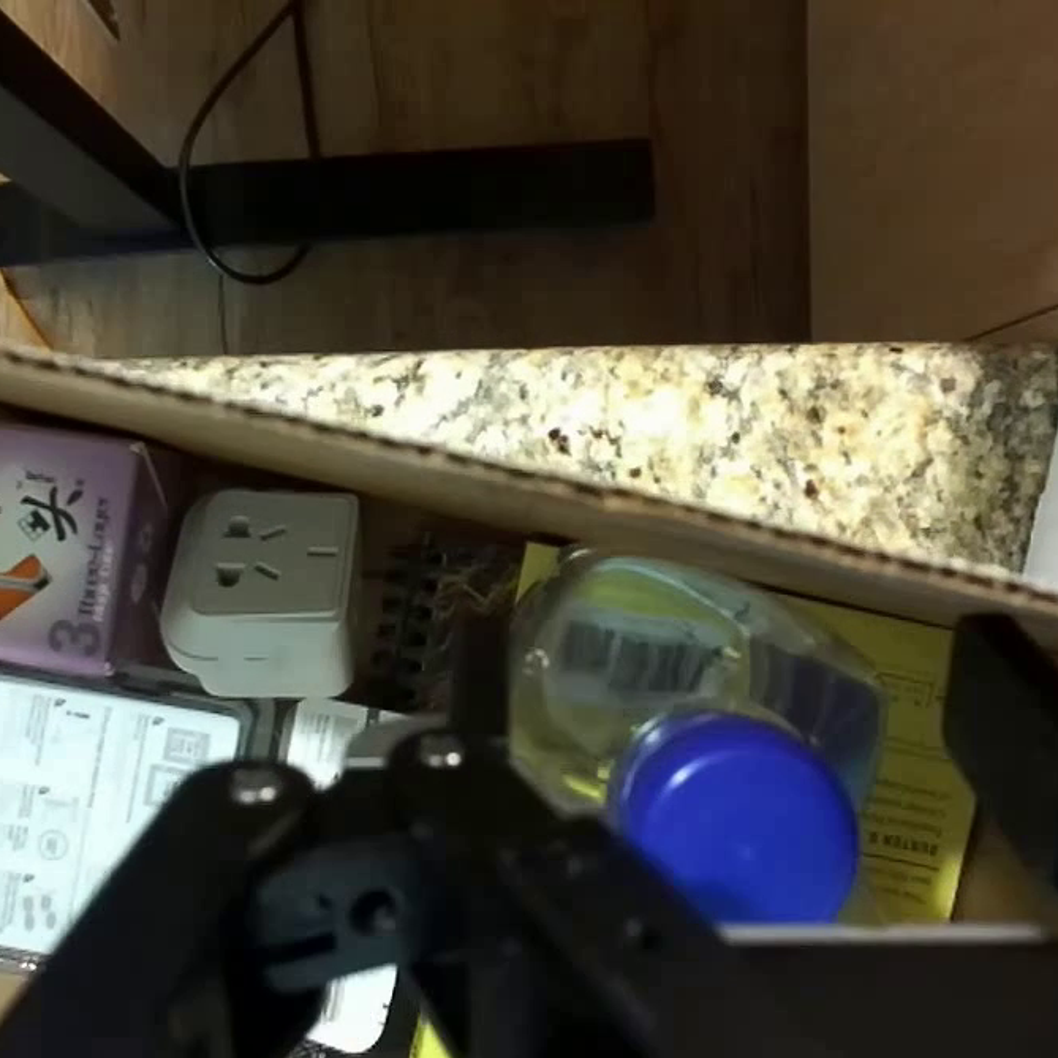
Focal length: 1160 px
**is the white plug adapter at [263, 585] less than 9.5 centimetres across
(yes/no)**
Yes

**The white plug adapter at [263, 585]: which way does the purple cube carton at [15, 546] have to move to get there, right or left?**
right

